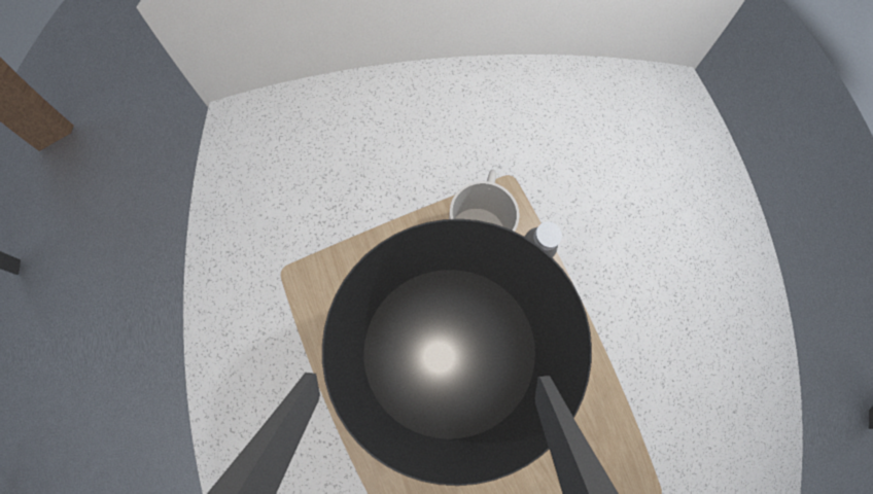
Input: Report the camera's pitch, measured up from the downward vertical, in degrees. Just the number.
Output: 18
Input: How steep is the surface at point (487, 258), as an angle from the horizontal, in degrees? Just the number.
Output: 89
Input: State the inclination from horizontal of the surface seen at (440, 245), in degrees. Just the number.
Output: 89
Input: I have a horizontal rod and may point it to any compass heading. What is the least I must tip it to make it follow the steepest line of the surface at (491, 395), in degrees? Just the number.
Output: 0
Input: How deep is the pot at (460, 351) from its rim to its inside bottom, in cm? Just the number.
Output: 17.4
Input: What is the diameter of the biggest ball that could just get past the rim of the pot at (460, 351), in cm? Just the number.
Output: 23.3
